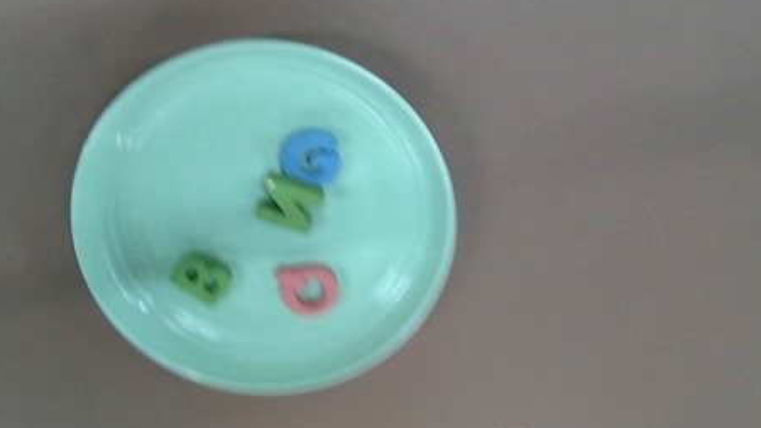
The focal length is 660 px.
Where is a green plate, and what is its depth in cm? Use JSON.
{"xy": [181, 154], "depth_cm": 34.6}
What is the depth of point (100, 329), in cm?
38.4
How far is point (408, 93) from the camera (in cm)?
34.4
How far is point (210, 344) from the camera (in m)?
0.380
